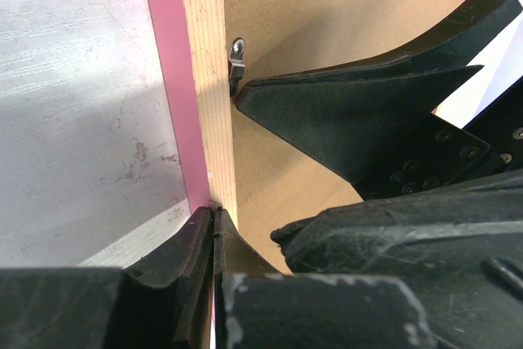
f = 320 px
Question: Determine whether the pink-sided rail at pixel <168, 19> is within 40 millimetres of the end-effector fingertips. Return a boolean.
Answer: false

